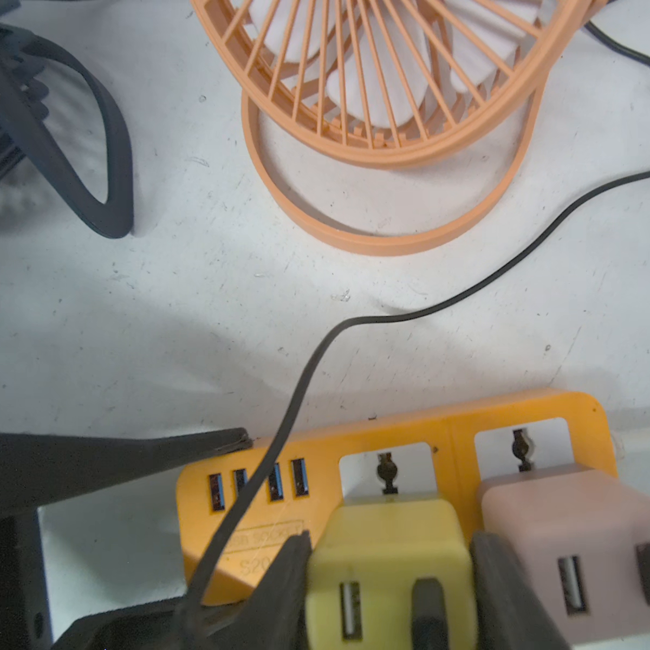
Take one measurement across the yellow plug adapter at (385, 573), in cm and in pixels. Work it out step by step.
Physical span ≈ 3.7 cm
Opposite edges: (307, 573), (472, 573)
Span in the image = 472 - 307 = 165 px
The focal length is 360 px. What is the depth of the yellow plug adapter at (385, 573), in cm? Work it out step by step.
Distance from the camera = focal length · physical span / span in the image = 360 · 3.7 / 165 = 8.1 cm
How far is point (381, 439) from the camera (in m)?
0.134
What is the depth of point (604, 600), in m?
0.090
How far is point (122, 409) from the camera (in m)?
0.168
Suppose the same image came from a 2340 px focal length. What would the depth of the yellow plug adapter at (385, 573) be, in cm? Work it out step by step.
Distance from the camera = focal length · physical span / span in the image = 2340 · 3.7 / 165 = 52.5 cm
